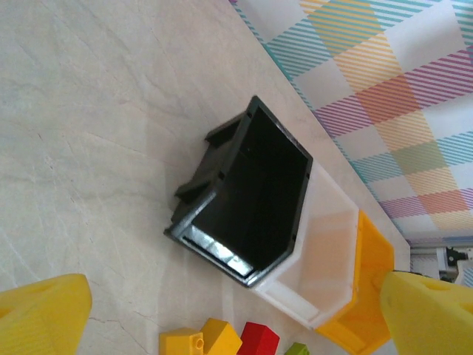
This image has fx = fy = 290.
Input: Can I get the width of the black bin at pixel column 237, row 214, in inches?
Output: roughly 5.3 inches
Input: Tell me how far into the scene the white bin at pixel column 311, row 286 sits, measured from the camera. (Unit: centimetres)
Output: roughly 40.9 centimetres
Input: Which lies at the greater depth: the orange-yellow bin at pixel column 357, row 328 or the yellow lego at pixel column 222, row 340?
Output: the orange-yellow bin
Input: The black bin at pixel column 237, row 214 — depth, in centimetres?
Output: roughly 38.1 centimetres
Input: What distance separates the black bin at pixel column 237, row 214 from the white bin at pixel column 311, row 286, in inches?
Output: roughly 6.0 inches
